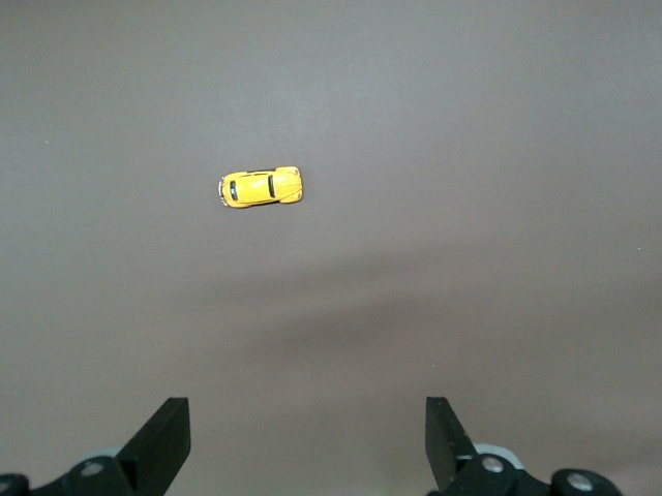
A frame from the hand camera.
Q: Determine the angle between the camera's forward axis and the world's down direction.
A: 10°
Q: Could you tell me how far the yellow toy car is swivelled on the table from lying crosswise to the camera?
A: 5°
